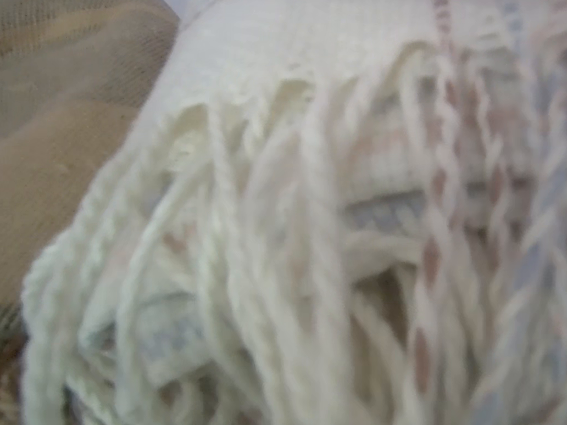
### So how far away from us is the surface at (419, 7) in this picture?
Roughly 6.7 centimeters from the viewpoint.

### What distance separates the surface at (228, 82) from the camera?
I'd say 7.8 centimeters.

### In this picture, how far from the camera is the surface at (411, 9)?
Somewhere near 6.8 centimeters.

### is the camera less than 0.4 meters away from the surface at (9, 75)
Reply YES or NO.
YES.

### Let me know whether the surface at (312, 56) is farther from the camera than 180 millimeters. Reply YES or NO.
NO.

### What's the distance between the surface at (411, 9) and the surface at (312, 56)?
I get 2.0 centimeters.

